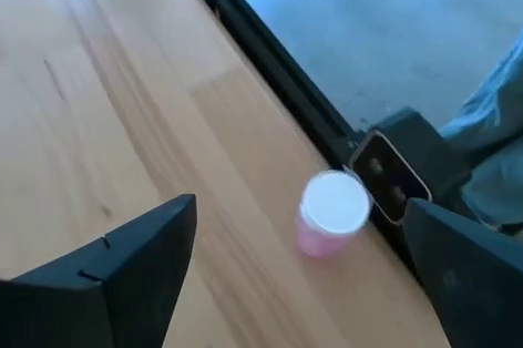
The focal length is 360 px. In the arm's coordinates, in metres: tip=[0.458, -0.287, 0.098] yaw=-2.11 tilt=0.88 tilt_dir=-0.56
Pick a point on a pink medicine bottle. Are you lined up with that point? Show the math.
Pink medicine bottle: pixel (332, 213)
Going straight down, the gripper lands at: (284, 278)
Offset right in the image: about 0.016 m
Offset up in the image: about 0.013 m
Image right, in the arm's axes = (cos(yaw), sin(yaw)) = (cos(-2.11), sin(-2.11)) = (-0.513, -0.858)
Image up, in the arm's axes = (-sin(yaw), cos(yaw)) = (0.858, -0.513)
Move = offset right * image right + offset up * image up = 0.016 * (-0.513, -0.858) + 0.013 * (0.858, -0.513) = (0.003, -0.020) m
Target = tip + move = (0.458, -0.287) + (0.003, -0.020) = (0.461, -0.307) m
Length of the move = sqrt(0.003^2 + (-0.020)^2) = 0.02022 m
Lined up (within 0.02 m)? 0.02022 >= 0.02, so no
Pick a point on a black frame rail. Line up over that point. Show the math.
Black frame rail: pixel (288, 82)
Going straight down, the gripper lands at: (284, 278)
Offset right in the image: about 0.005 m
Offset up in the image: about 0.131 m
Image right, in the arm's axes = (cos(yaw), sin(yaw)) = (cos(-2.11), sin(-2.11)) = (-0.513, -0.858)
Image up, in the arm's axes = (-sin(yaw), cos(yaw)) = (0.858, -0.513)
Move = offset right * image right + offset up * image up = 0.005 * (-0.513, -0.858) + 0.131 * (0.858, -0.513) = (0.110, -0.071) m
Target = tip + move = (0.458, -0.287) + (0.110, -0.071) = (0.568, -0.358) m
Length of the move = sqrt(0.110^2 + (-0.071)^2) = 0.131 m
Lined up already (within 0.02 m)? 0.131 >= 0.02, so no
